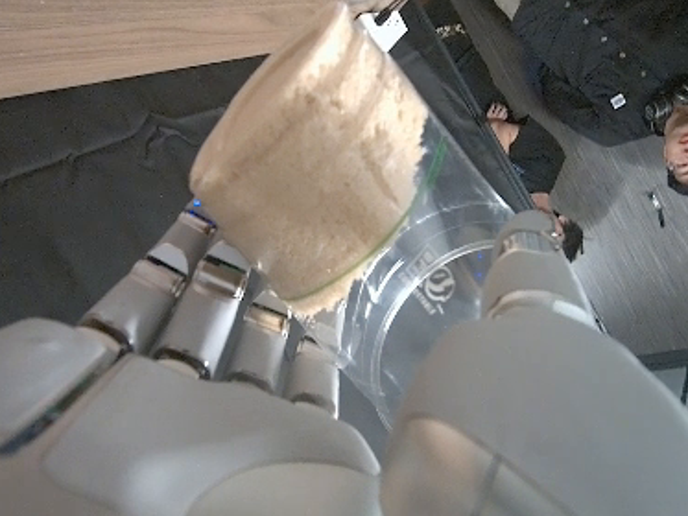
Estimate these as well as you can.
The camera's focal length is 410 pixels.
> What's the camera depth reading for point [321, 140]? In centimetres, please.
Around 9.7 centimeters
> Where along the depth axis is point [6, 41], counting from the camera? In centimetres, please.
Around 39.7 centimeters
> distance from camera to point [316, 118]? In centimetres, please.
Around 9.5 centimeters
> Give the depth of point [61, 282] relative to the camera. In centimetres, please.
Around 43.8 centimeters
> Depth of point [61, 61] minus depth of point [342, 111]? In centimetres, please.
Around 37.0 centimeters
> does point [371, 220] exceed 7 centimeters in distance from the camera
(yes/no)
Yes
